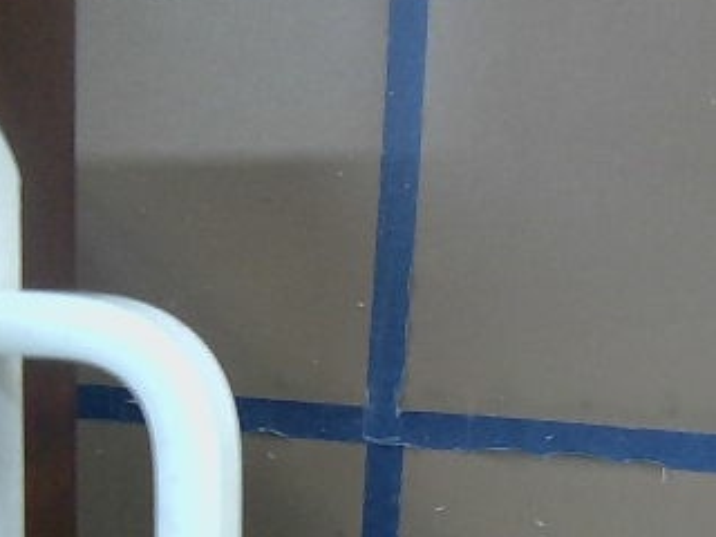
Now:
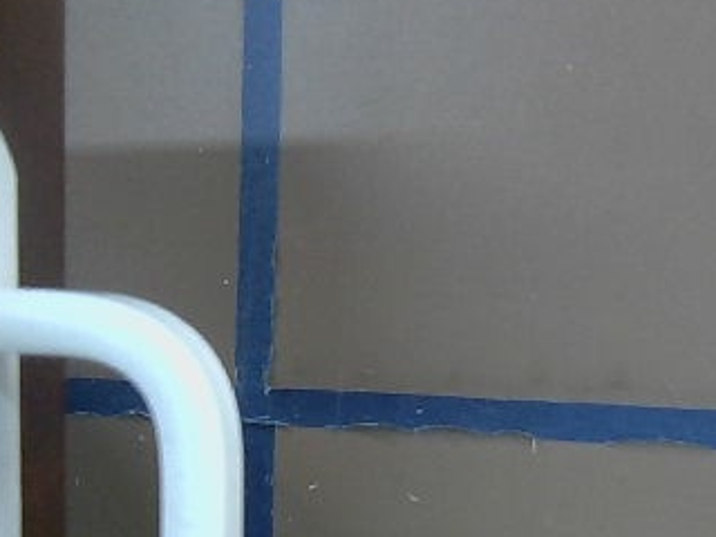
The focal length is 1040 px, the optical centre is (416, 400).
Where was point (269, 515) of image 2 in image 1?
[395, 535]
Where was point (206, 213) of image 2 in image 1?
[344, 236]
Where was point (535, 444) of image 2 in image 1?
[665, 473]
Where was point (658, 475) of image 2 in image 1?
out of view
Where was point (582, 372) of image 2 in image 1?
[715, 404]
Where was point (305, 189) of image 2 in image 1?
[443, 215]
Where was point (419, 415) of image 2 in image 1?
[549, 441]
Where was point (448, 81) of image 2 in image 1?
[590, 113]
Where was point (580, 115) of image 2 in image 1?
out of view
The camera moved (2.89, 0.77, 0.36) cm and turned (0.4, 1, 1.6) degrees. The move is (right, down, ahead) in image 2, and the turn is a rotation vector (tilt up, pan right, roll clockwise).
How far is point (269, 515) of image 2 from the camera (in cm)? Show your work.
In image 1: (395, 535)
Lens distortion: small
Without the rotation = (395, 535) rotated by (-0.4, -1, -1.6) degrees = (381, 543)
Parallax in x = 381 - 269 = 112 px
Pixels from centre = 381 - 416 = -35 px
Depth = (focal length * move right - pixels from centre * move ahead) / parallax = (1040 * 2.89 - (-35) * 0.36) / 112 = (3005.6 - (-12.6)) / 112 = 3018.2 / 112 = 26.9 cm
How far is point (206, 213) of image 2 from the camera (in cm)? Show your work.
In image 1: (344, 236)
Lens distortion: small
Without the rotation = (344, 236) rotated by (-0.4, -1, -1.6) degrees = (321, 246)
Parallax in x = 321 - 206 = 115 px
Pixels from centre = 321 - 416 = -95 px
Depth = (focal length * move right - pixels from centre * move ahead) / parallax = (1040 * 2.89 - (-95) * 0.36) / 115 = (3005.6 - (-34.2)) / 115 = 3039.8 / 115 = 26.4 cm
